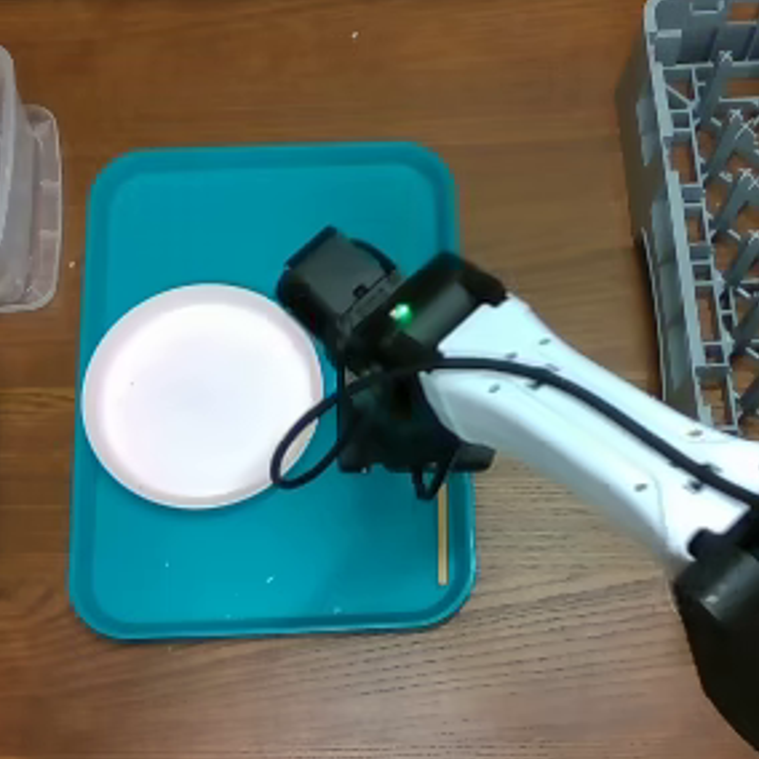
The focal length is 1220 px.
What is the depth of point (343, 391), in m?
0.797
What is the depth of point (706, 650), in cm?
49.9
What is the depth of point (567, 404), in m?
0.550
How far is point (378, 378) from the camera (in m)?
0.620
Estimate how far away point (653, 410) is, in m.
0.535
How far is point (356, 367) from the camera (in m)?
0.625
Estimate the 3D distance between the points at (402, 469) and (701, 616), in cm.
34.4
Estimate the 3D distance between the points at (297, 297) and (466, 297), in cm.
13.4
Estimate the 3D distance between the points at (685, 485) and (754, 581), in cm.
5.3
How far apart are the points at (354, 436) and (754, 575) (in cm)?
36.4
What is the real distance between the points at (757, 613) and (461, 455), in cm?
33.6
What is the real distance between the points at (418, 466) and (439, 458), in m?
0.015
